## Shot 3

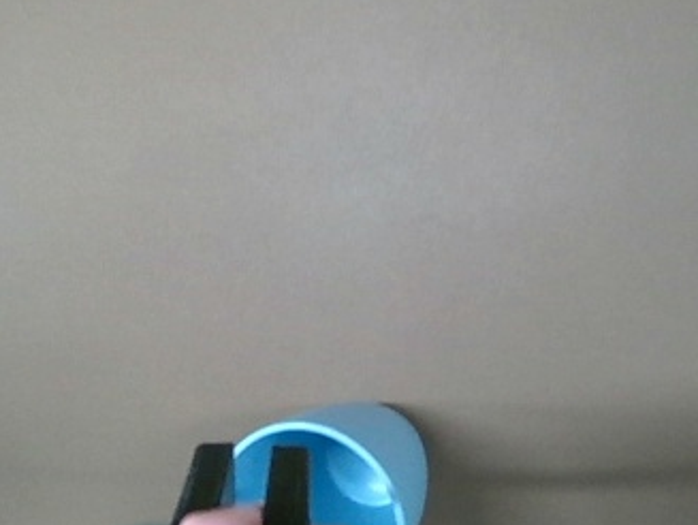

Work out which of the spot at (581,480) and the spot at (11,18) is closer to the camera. The spot at (581,480)
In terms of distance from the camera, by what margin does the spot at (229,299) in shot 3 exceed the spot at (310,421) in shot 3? 4.3in
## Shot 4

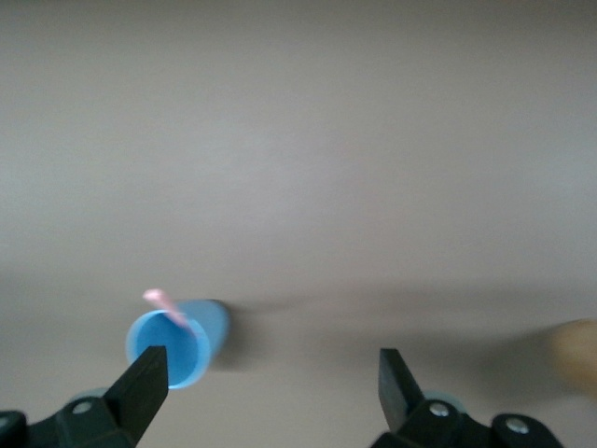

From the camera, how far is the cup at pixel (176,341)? 15.6in
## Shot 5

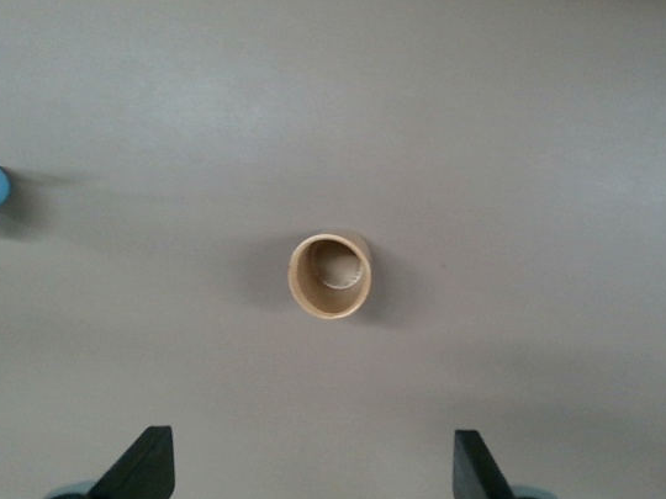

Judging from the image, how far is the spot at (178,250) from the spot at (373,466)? 14.7in
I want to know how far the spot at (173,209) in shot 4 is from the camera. 17.9in
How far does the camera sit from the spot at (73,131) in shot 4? 18.4in
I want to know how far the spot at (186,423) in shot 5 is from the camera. 24.6in
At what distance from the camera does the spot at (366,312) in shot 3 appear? 16.5in
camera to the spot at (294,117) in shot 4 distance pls 17.1in
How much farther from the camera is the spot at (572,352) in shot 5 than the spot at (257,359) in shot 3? 5.2in
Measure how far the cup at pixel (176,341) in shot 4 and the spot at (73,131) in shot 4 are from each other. 12.1in
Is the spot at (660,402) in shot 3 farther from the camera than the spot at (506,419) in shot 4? Yes
